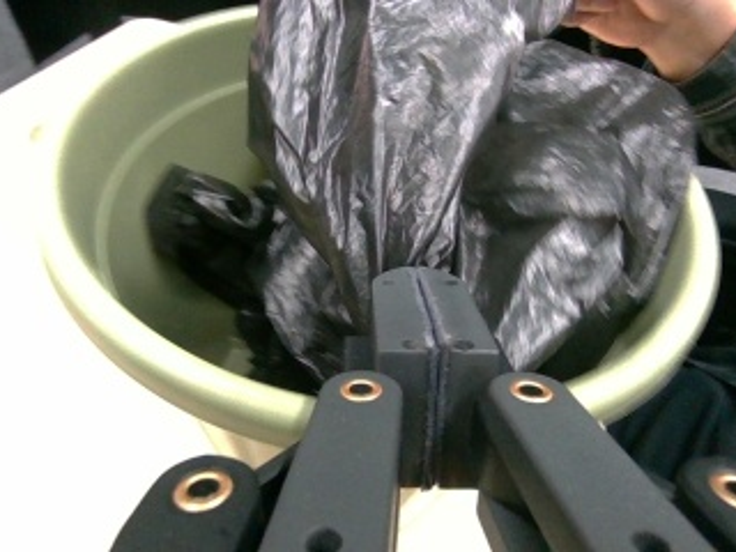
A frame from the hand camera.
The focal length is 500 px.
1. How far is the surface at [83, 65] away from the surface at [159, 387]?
58.7 cm
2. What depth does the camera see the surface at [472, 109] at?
14.3 cm
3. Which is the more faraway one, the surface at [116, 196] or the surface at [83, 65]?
The surface at [83, 65]
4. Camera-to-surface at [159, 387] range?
9.3 cm
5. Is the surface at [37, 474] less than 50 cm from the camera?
Yes
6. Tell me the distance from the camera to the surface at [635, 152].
16.3 cm
